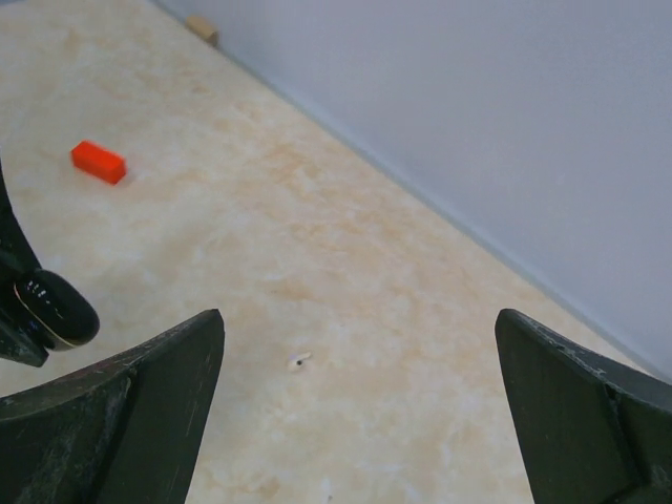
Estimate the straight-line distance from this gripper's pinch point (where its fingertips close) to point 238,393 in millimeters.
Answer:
347

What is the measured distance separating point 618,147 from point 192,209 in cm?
50.6

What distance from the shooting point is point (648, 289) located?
1.895 ft

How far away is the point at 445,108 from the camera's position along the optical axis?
596mm

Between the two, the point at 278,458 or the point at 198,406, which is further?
the point at 278,458

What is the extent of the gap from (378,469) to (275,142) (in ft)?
1.467

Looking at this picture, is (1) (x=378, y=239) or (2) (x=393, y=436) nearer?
(2) (x=393, y=436)

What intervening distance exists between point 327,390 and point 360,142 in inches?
15.45

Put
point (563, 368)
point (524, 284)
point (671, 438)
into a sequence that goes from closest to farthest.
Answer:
point (671, 438), point (563, 368), point (524, 284)

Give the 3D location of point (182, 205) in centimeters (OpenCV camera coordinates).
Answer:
(-18.3, -5.6, 55.9)

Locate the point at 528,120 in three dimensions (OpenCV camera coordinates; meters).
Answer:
(0.237, -0.162, 0.540)

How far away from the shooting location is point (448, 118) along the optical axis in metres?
0.602

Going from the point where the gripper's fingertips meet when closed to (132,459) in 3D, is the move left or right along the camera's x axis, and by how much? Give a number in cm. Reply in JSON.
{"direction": "left", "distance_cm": 4.8}

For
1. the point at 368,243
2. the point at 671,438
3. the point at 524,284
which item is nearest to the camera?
the point at 671,438

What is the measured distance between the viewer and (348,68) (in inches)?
25.46

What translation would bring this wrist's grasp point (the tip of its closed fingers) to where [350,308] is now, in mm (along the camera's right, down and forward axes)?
(10, 46, 395)

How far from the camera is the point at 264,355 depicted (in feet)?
1.591

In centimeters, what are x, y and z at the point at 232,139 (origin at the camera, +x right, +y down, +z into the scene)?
(-14.1, -15.5, 63.8)

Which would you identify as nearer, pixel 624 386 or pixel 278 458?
pixel 624 386

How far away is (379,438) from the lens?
46.8 cm

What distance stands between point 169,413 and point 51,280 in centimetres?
20.1

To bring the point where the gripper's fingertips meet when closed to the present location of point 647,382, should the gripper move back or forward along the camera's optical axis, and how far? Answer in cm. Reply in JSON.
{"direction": "back", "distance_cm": 6.5}

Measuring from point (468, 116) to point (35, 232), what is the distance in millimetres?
518

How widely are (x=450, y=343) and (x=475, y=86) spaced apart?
0.322m

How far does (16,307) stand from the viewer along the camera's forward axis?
10.33 inches

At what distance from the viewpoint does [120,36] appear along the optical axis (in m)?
0.686

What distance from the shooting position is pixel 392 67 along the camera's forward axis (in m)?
0.607
